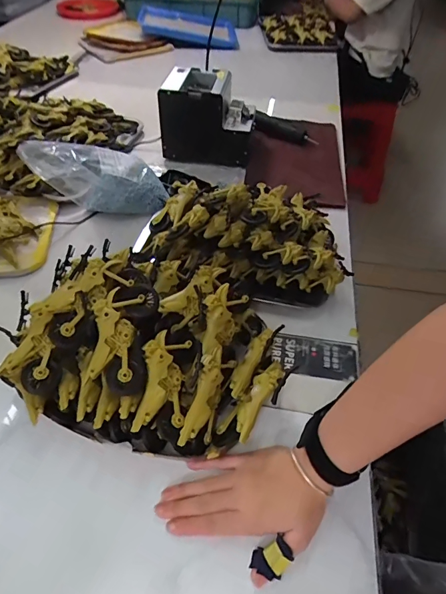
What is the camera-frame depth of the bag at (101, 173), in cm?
68.4
